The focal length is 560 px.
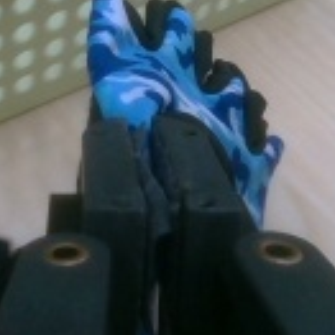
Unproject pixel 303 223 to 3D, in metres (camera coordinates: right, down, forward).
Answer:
(0.057, 0.024, 0.253)

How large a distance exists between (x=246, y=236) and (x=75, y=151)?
0.18m

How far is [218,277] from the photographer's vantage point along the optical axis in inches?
3.08

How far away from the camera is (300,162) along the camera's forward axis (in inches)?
10.71

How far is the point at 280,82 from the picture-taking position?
0.30 metres

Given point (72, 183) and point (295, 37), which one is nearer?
point (72, 183)

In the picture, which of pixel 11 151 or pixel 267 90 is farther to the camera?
pixel 267 90

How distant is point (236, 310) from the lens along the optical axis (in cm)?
7.3

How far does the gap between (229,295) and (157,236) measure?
1.4 centimetres

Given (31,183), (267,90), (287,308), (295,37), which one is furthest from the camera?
(295,37)

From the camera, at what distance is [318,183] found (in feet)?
0.88

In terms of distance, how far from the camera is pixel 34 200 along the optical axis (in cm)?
23.3

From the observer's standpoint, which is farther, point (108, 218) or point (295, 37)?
point (295, 37)

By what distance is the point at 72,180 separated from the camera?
243 millimetres

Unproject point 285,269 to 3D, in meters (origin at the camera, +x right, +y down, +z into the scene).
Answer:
(0.014, 0.012, 0.070)

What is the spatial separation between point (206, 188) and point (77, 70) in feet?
0.61

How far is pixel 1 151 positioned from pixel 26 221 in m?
0.04

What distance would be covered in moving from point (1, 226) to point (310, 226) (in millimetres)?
132

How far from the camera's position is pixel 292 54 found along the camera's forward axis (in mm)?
315

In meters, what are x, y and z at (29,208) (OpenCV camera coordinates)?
(-0.058, 0.017, 0.231)

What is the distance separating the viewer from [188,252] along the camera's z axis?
7.8cm

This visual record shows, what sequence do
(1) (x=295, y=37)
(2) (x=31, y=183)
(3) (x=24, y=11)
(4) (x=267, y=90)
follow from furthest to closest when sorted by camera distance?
(1) (x=295, y=37)
(4) (x=267, y=90)
(2) (x=31, y=183)
(3) (x=24, y=11)

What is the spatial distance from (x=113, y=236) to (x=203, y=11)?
23.1 centimetres
